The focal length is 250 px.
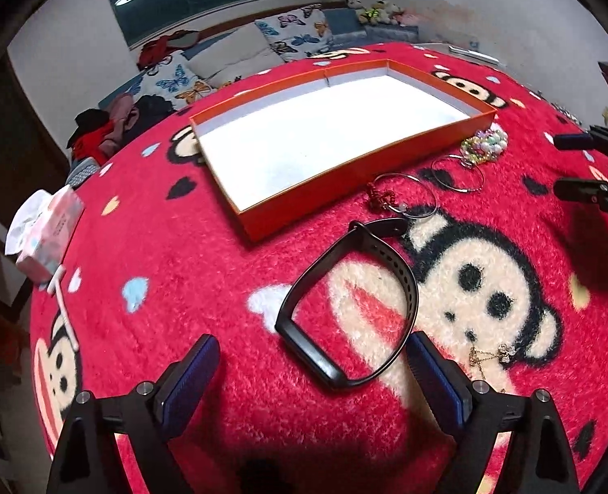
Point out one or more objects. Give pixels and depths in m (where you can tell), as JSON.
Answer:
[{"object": "black wristband", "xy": [404, 273], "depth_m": 0.133}, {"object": "red charm", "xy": [379, 195], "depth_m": 0.160}, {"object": "beaded bracelet", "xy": [485, 144]}, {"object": "pink tissue pack", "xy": [51, 234]}, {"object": "white stick", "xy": [65, 307]}, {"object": "thin gold chain", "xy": [491, 354]}]

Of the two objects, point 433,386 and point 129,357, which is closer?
point 433,386

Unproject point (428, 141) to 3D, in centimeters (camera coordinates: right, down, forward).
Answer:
(10.2, -9.0, 17.6)

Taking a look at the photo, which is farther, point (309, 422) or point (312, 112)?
point (312, 112)

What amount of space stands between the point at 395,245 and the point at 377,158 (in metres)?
0.063

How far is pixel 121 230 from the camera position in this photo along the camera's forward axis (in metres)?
0.209

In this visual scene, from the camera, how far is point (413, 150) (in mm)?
176

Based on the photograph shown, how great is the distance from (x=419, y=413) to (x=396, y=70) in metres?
0.410

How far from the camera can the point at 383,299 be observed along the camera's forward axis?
0.132 m

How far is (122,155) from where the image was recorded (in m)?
0.324

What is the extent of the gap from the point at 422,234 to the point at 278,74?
1.285 ft

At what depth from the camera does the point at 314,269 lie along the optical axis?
0.136 meters

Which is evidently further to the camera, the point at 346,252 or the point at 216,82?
the point at 216,82

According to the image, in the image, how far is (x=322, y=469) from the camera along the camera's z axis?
0.283 ft

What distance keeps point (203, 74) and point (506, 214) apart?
1.798 metres

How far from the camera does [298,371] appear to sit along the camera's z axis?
11.8 cm

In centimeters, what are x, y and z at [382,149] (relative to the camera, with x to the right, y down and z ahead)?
(5.3, -6.7, 15.7)

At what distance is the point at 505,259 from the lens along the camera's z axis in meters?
0.129
